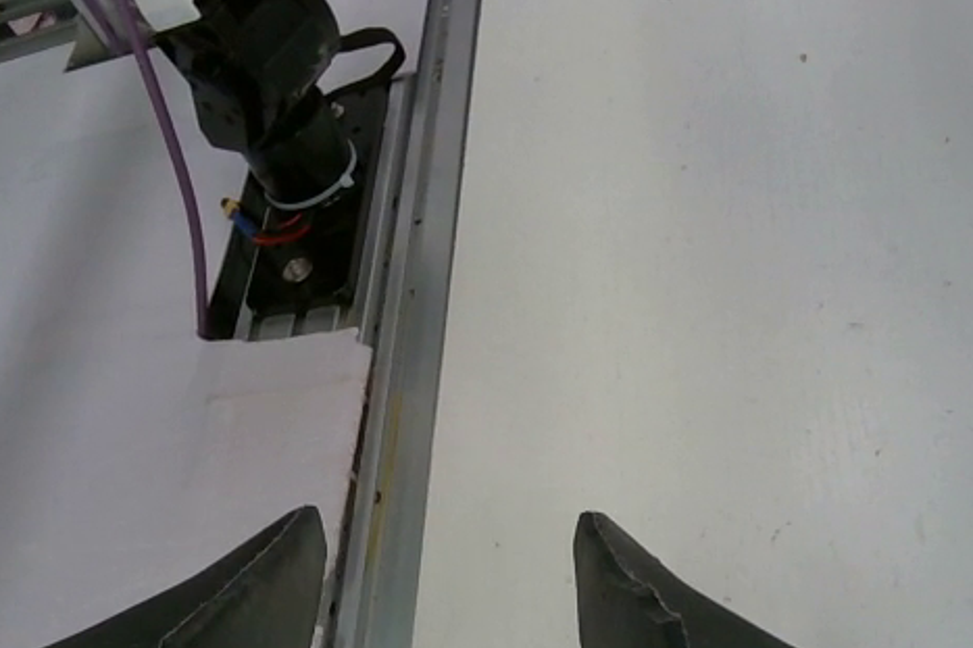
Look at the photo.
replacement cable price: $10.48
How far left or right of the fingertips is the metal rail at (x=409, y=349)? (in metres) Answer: 0.04 meters left
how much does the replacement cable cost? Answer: the replacement cable costs $10.48.
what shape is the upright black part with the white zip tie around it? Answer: it's roughly a cylinder.
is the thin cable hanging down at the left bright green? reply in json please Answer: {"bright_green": false, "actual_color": "purple"}
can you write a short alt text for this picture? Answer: two gripper fingers over a pale work surface, with a black robotic-looking part mounted by a metal rail.
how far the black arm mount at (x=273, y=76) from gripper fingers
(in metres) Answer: approx. 0.37 meters
